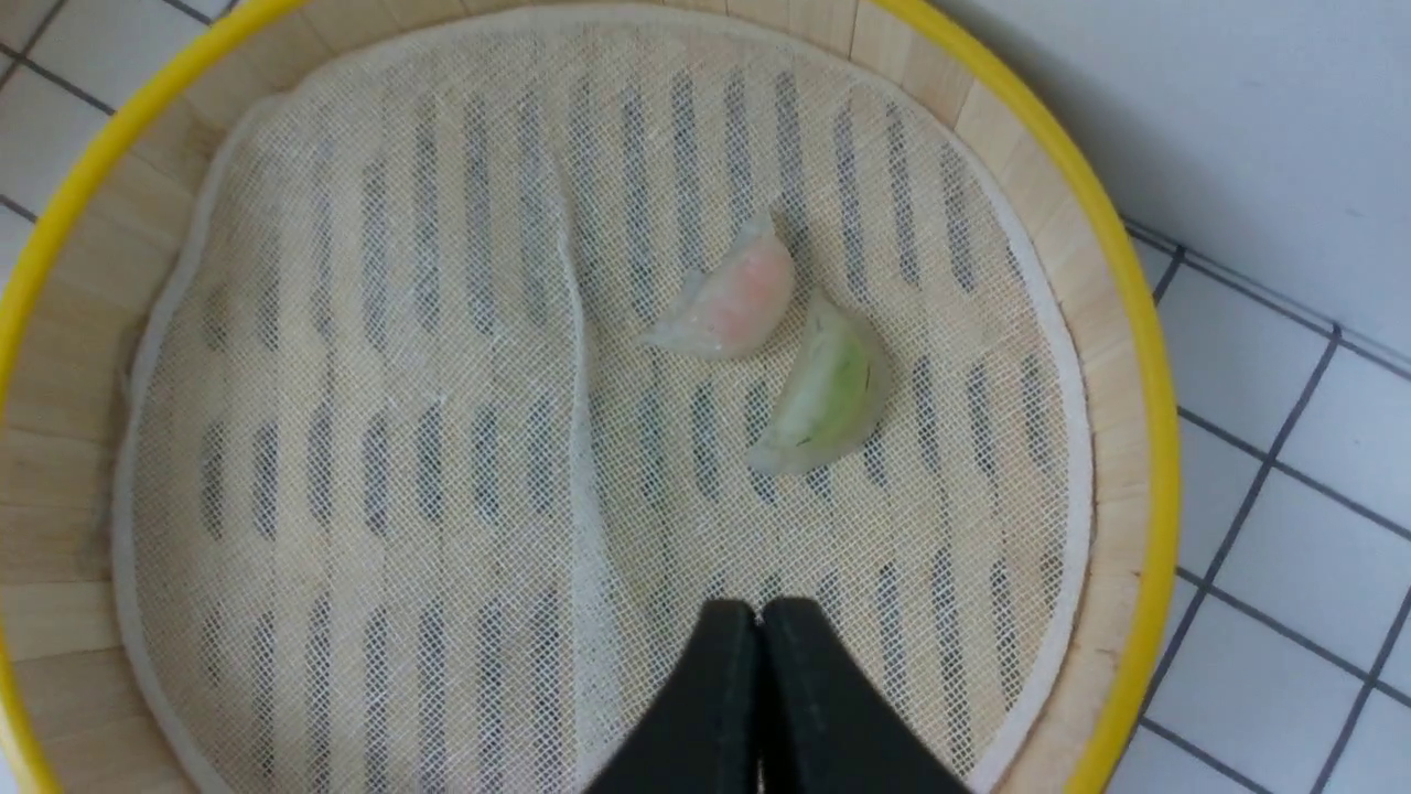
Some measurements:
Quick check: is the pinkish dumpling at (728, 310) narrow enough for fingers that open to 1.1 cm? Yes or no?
no
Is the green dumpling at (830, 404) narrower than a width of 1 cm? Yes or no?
no
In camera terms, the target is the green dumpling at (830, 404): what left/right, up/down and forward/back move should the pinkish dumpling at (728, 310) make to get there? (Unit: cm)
right 2.5 cm, down 2.4 cm, back 0.8 cm
